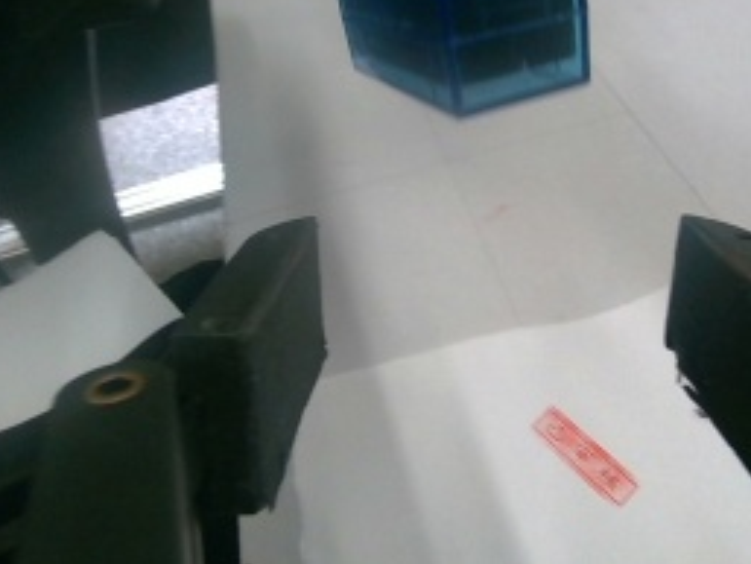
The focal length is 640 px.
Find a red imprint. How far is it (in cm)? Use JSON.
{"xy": [582, 457], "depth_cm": 19.9}
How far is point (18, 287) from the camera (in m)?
0.299
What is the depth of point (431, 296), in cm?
24.7
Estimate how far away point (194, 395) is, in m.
0.069
